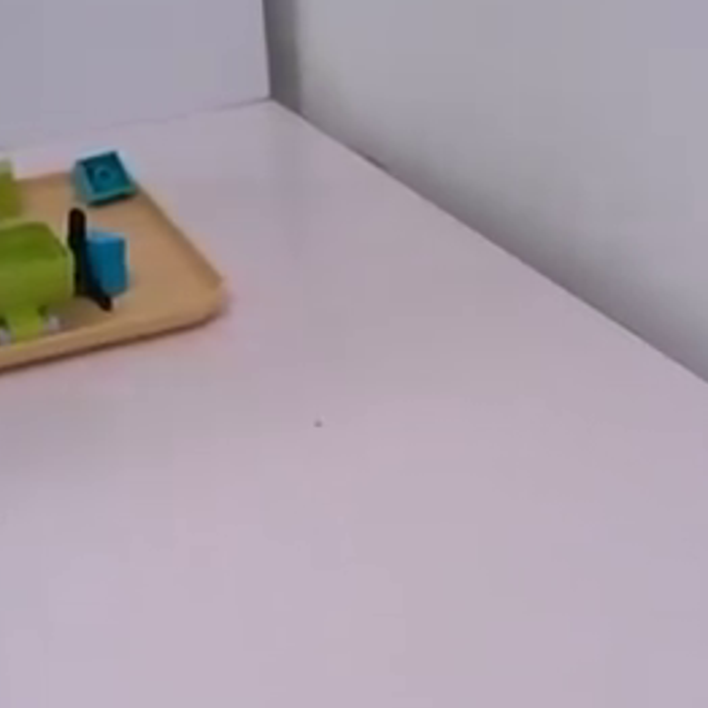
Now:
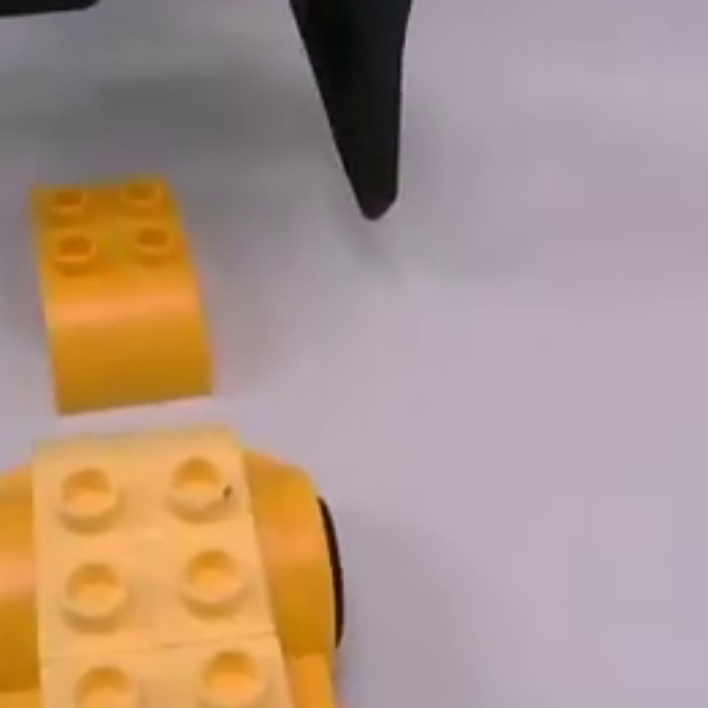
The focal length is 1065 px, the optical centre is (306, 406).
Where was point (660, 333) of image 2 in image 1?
out of view
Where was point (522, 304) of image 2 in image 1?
out of view
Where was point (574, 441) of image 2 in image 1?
out of view
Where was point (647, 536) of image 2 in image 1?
out of view
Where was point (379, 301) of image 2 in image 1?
out of view
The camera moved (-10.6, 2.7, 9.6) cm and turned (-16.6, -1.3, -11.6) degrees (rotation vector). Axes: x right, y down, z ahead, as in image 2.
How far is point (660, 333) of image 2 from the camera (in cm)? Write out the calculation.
In image 1: out of view, so can't triangulate
Estimated depth ≈ 24.7 cm
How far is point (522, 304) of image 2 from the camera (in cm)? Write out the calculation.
In image 1: out of view, so can't triangulate
Estimated depth ≈ 25.0 cm
